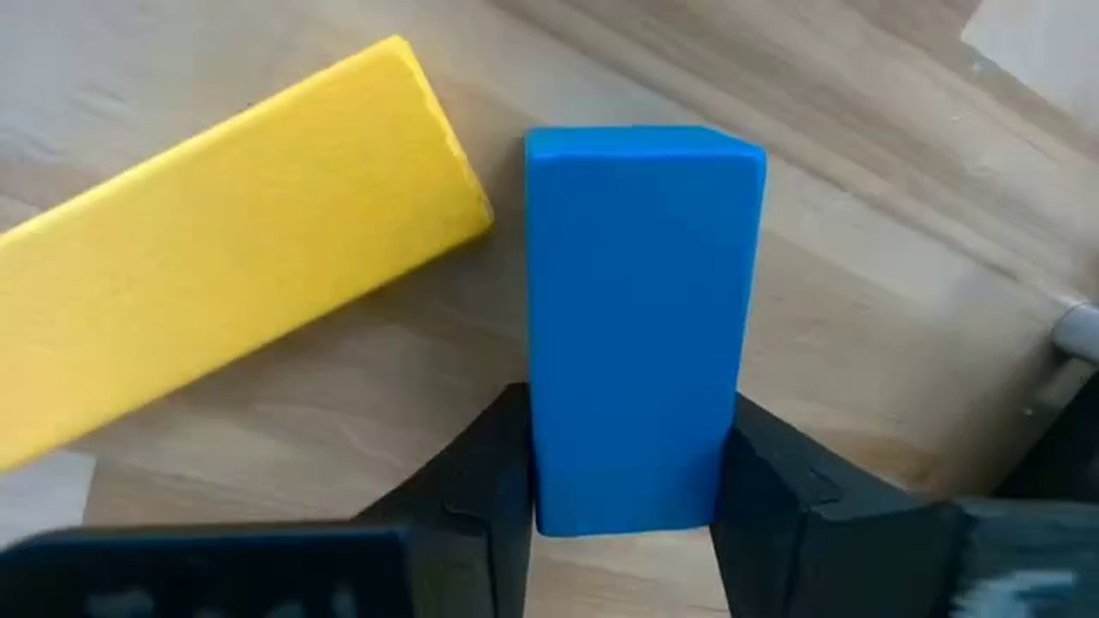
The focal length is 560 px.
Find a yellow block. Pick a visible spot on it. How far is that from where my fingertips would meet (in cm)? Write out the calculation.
Where the fingertips would meet: at (613, 405), depth ≈ 10.9 cm
Yellow block: at (303, 203), depth ≈ 7.7 cm
Ahead = object depth - fingertip depth = 7.7 - 10.9 = -3.2 cm
Right of the fingertips ≈ -4.6 cm
Down from the fingertips ≈ -3.3 cm
Distance = sqrt(ahead^2 + right^2 + down^2) = sqrt((-3.2)^2 + (-4.6)^2 + (-3.3)^2) = 6.5 cm
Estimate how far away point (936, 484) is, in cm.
14.3
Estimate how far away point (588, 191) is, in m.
0.069
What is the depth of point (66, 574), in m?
0.036
